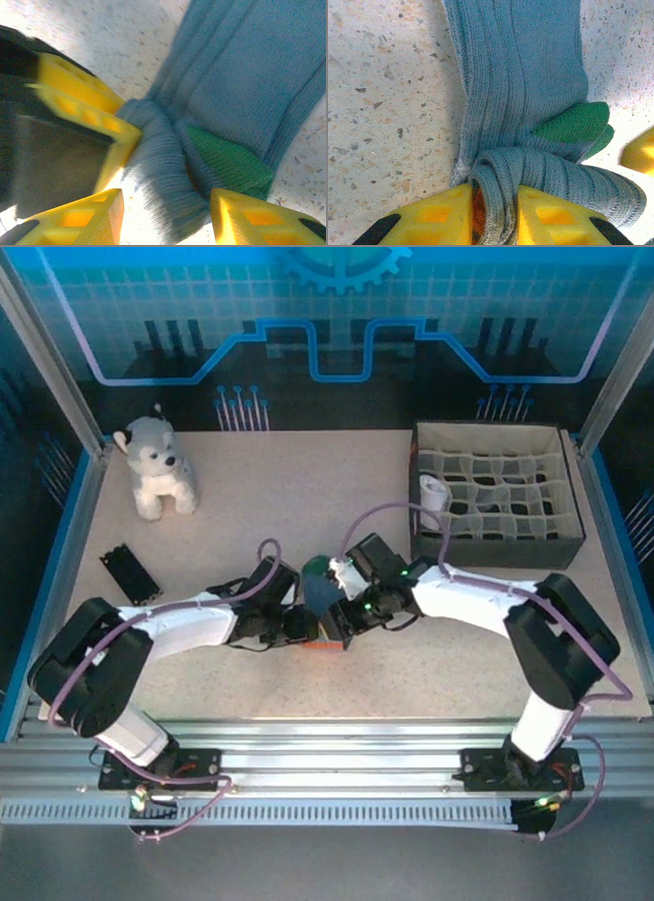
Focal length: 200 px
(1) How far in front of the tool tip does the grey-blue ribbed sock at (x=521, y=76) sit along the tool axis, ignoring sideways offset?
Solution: 2.8 cm
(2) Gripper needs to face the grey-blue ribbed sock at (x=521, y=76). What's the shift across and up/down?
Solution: Right by 1.3 cm, up by 4.9 cm
